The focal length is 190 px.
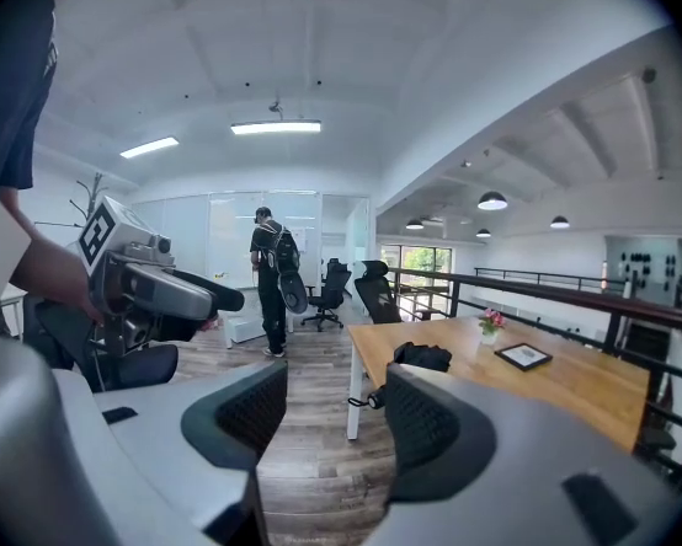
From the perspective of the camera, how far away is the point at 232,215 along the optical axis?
10.284ft

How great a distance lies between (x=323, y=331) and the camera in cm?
274.7

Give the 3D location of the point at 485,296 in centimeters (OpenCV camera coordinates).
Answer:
(571.7, 92.8, 626.8)

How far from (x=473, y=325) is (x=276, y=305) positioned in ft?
5.791

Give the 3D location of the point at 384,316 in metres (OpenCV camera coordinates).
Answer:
(0.392, 0.390, 1.613)

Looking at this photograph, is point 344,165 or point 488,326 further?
point 344,165

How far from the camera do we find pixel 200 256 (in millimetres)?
3072

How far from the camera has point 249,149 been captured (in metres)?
3.007

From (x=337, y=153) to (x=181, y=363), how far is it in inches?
162.90

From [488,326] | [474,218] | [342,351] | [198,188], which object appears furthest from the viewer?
[474,218]

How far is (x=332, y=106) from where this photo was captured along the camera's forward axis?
2399mm

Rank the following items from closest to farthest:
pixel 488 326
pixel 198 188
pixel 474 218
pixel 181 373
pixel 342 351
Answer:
1. pixel 488 326
2. pixel 181 373
3. pixel 342 351
4. pixel 198 188
5. pixel 474 218

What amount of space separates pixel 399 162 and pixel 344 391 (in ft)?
10.091

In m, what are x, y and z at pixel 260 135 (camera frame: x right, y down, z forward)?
(-1.537, -2.659, 2.935)

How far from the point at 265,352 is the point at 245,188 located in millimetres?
2934

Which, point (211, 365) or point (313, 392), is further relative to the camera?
point (211, 365)

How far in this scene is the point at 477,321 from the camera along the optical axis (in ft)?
3.021

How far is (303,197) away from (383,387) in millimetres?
3473

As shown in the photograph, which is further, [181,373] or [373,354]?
[181,373]

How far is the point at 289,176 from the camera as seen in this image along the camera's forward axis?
3225mm

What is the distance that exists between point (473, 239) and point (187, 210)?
867.4 cm

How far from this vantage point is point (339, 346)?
227.0 cm

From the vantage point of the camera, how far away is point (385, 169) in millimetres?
3129
